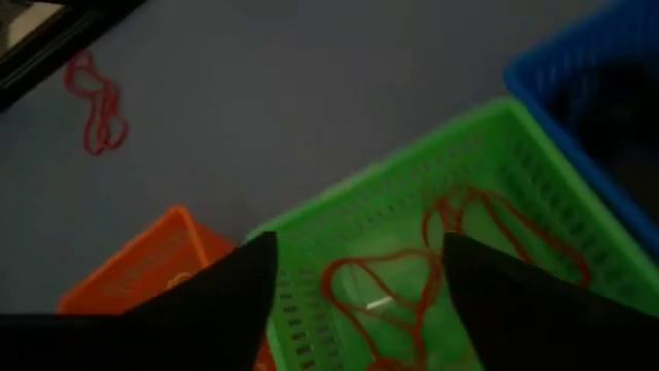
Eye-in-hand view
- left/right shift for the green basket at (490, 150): 7 centimetres right
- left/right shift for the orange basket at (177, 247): 11 centimetres left
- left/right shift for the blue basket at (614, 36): 13 centimetres right
